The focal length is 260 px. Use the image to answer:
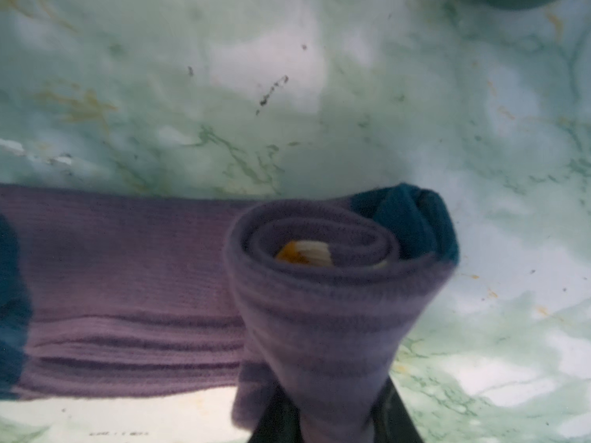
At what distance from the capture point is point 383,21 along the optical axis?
0.250ft

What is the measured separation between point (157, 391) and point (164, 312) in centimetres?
3.8

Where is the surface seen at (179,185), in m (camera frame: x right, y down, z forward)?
(-0.040, -0.012, 0.099)

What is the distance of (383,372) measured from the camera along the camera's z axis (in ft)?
0.205

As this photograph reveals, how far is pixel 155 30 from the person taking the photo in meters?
0.085

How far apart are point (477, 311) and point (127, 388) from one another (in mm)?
146

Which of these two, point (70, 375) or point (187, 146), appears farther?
point (70, 375)

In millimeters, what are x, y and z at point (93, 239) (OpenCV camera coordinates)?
(-66, 6, 99)

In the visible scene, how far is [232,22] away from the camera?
81 mm

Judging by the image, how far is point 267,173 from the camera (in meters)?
0.094

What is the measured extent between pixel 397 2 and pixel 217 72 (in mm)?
58

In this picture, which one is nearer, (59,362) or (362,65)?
(362,65)

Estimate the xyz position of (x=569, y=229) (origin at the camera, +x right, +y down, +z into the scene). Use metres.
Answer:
(0.106, 0.003, 0.089)

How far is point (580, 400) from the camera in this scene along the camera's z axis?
0.370ft

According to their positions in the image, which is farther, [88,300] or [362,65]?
[88,300]

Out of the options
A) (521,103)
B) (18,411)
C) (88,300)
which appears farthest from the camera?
(18,411)

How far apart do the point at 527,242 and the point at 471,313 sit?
0.035 metres

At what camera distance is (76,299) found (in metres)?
0.104

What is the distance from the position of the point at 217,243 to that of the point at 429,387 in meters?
0.113

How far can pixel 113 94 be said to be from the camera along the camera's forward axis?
92 mm

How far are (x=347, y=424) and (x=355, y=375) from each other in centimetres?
1.5

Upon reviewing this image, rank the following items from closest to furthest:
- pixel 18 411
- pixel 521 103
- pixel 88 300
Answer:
pixel 521 103
pixel 88 300
pixel 18 411

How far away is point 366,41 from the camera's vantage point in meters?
0.078
